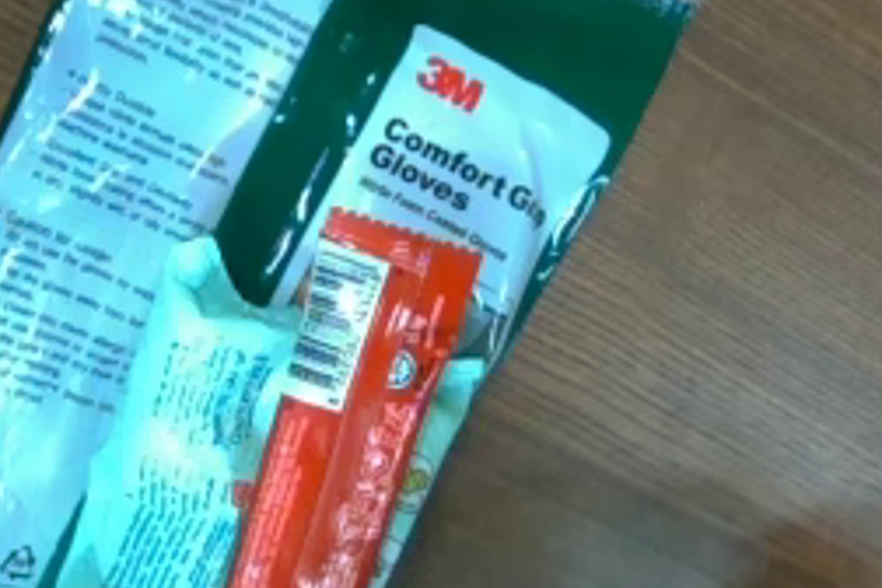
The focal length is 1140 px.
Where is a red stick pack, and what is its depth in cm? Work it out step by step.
Pixel: (393, 278)
Endpoints: (256, 490), (382, 532)
Apparent size = √((382 - 256)² + (532 - 490)²) = 133 px
True size ≈ 2.7 cm
Depth = focal length × true size / apparent size = 1140 × 2.7 / 133 = 23.1 cm
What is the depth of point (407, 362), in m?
0.23
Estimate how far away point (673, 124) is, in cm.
29.7
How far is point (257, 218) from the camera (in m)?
0.26
